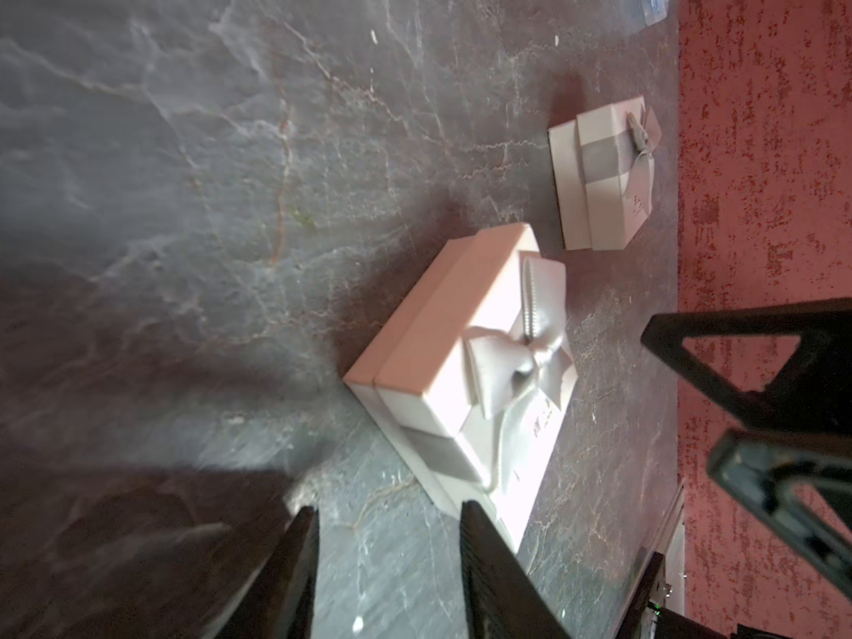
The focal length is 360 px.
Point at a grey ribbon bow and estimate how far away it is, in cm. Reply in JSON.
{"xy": [513, 367], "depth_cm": 10.2}
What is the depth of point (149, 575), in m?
0.077
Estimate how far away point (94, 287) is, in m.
0.070
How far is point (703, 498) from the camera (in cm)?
57.1
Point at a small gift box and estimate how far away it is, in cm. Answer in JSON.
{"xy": [601, 147], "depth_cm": 20.2}
